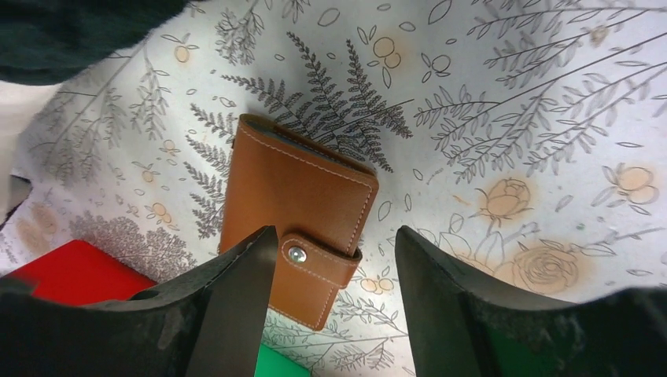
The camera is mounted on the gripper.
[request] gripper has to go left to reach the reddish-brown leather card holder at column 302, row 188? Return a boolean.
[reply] True
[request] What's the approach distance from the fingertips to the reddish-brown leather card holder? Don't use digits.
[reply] Two centimetres
